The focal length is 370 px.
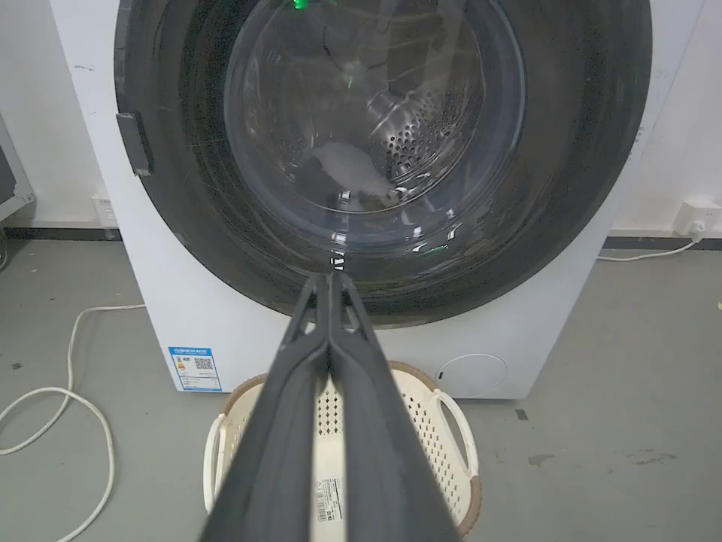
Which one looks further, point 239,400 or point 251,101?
point 239,400

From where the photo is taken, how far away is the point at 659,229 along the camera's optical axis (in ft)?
3.632

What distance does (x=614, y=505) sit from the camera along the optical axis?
0.554 meters

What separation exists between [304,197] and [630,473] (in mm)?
663

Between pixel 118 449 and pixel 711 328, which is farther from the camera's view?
pixel 711 328

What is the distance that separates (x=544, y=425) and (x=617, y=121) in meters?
0.525

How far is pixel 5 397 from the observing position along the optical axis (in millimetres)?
629

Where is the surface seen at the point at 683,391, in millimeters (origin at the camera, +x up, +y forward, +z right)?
(-233, 728, 624)

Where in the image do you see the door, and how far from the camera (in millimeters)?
(374, 114), 414 millimeters

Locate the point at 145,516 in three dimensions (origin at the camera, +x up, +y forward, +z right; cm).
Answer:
(-35.3, 49.6, -30.8)

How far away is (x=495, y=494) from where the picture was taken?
56.2cm

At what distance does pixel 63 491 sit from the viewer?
1.677 feet

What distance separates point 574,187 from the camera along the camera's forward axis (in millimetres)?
380

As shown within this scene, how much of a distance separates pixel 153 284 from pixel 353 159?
324mm

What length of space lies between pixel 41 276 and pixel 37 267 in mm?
63

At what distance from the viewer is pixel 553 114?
353 mm

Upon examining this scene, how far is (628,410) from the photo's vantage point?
2.262 feet
